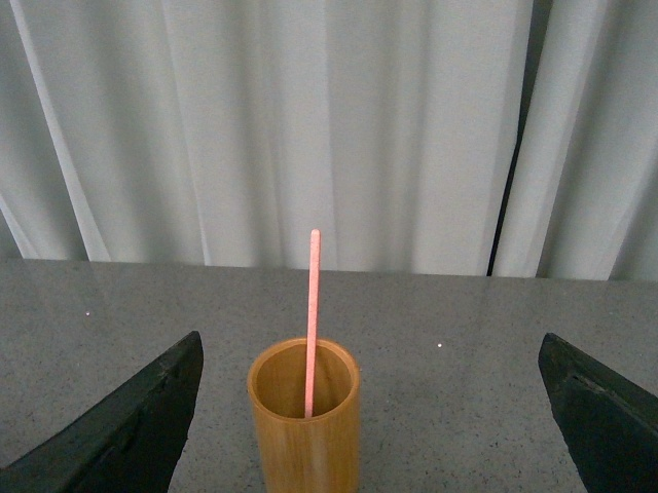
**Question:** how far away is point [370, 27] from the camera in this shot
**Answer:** 49.0 centimeters

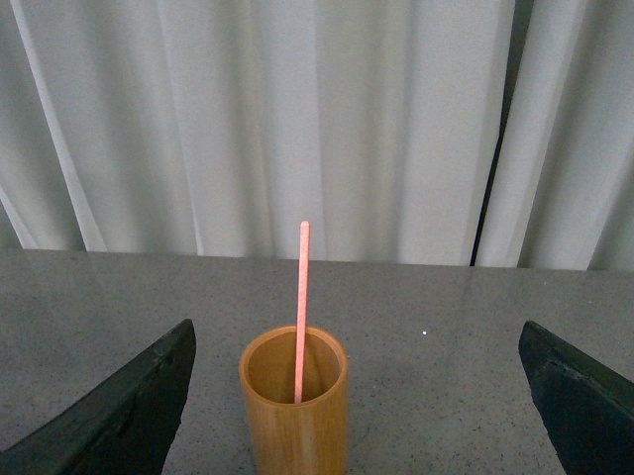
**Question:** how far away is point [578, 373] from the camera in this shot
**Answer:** 7.9 centimeters

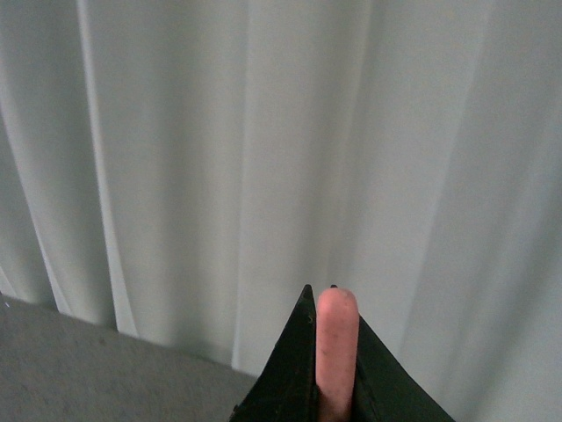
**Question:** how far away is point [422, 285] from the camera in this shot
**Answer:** 36.8 centimeters

